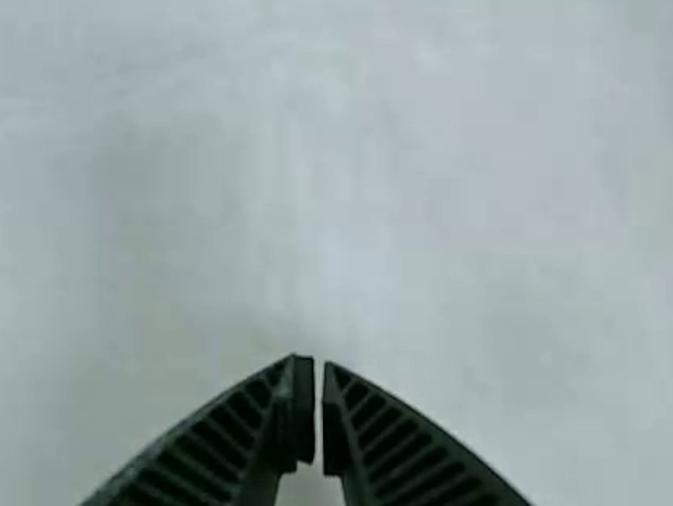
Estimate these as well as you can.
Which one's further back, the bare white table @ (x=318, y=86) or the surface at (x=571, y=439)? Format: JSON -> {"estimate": "bare white table @ (x=318, y=86)"}
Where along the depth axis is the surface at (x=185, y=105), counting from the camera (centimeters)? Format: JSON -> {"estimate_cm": 18.0}
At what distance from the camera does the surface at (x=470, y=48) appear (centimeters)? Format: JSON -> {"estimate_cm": 15.6}
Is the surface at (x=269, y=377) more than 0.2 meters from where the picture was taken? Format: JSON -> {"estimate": false}
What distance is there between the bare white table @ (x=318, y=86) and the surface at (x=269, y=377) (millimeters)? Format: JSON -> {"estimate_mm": 72}
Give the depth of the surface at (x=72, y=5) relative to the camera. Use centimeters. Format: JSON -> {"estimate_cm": 20.0}
